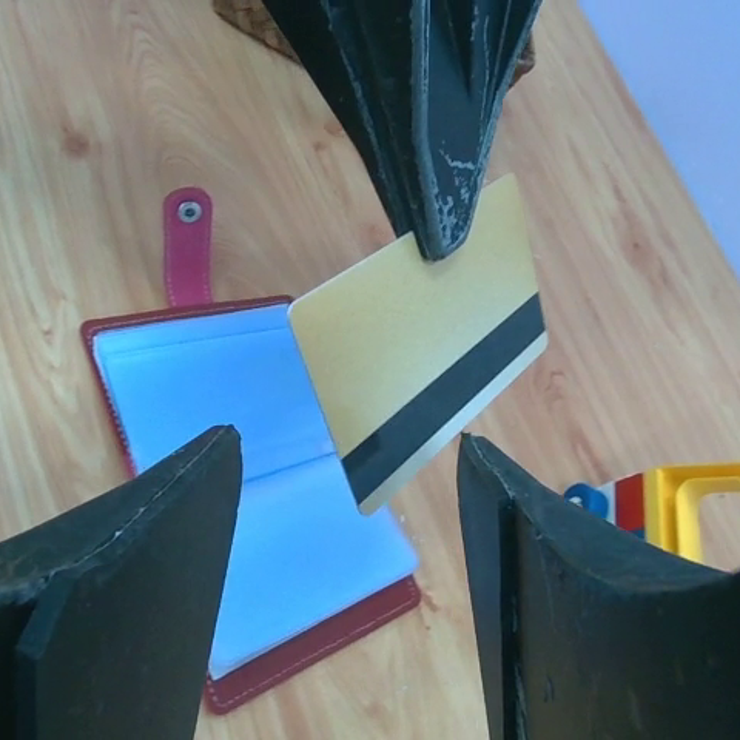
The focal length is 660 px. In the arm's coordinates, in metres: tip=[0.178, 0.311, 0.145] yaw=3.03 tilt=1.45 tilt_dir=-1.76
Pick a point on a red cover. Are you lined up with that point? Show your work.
Red cover: at (376, 609)
Going straight down, the gripper lands at: (346, 446)
Error right in the picture ≈ 0.090 m
Error up in the picture ≈ -0.003 m
Picture right, in the arm's axes = (cos(yaw), sin(yaw)) = (cos(3.03), sin(3.03)) = (-0.994, 0.111)
Picture up, in the arm's axes = (-sin(yaw), cos(yaw)) = (-0.111, -0.994)
Move = error right · picture right + error up · picture up = 0.090 · (-0.994, 0.111) + (-0.003) · (-0.111, -0.994) = (-0.089, 0.013) m
Target = tip + move = (0.178, 0.311) + (-0.089, 0.013) = (0.089, 0.324) m
Distance to move = √((-0.089)² + 0.013²) = 0.090 m
Lined up (within 0.02 m)? 0.090 ≥ 0.02, so no
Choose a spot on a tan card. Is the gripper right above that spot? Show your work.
Tan card: at (421, 332)
Going straight down, the gripper lands at: (346, 446)
Error right in the picture ≈ 0.009 m
Error up in the picture ≈ 0.025 m
Picture right, in the arm's axes = (cos(yaw), sin(yaw)) = (cos(3.03), sin(3.03)) = (-0.994, 0.111)
Picture up, in the arm's axes = (-sin(yaw), cos(yaw)) = (-0.111, -0.994)
Move = error right · picture right + error up · picture up = 0.009 · (-0.994, 0.111) + 0.025 · (-0.111, -0.994) = (-0.012, -0.024) m
Target = tip + move = (0.178, 0.311) + (-0.012, -0.024) = (0.166, 0.287) m
Distance to move = √((-0.012)² + (-0.024)²) = 0.027 m
Lined up (within 0.02 m)? 0.027 ≥ 0.02, so no
